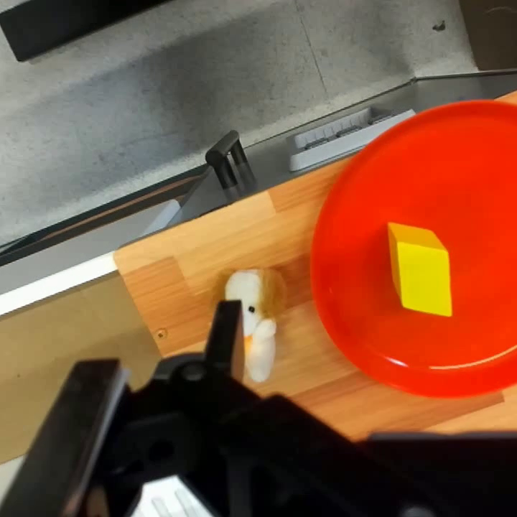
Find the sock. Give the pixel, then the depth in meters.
I don't see any sock in this image.
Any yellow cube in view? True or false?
true
